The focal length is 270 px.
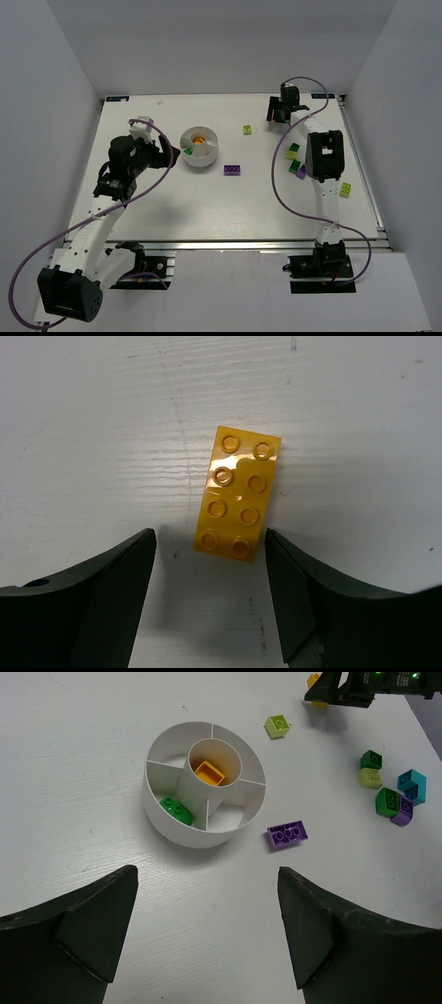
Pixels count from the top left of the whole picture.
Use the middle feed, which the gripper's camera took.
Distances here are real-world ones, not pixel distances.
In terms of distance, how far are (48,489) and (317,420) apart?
16.3 centimetres

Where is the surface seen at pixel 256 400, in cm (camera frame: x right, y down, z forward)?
(1.9, -5.8, 14.8)

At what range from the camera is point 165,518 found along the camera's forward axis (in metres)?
0.16

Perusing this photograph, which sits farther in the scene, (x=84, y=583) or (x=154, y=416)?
(x=154, y=416)

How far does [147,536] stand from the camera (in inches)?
5.39

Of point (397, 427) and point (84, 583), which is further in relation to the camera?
point (397, 427)

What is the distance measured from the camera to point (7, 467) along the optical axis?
0.17m

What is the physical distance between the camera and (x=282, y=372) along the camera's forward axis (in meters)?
0.14

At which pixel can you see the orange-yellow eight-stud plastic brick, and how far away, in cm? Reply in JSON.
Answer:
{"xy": [238, 495], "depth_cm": 13.5}

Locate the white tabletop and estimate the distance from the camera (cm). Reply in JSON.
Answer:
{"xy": [83, 419], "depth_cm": 15.9}

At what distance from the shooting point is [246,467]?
5.22 inches

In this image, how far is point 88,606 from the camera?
77mm

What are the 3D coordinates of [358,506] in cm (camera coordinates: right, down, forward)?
(7.5, 0.0, 14.7)

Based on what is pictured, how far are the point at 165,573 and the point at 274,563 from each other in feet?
0.22

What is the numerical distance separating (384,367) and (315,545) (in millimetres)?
100

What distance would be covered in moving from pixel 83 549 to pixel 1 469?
0.238 ft

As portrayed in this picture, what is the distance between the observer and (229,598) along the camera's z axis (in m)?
0.16

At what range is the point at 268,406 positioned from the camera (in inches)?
5.80

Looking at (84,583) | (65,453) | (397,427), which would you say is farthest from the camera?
(65,453)
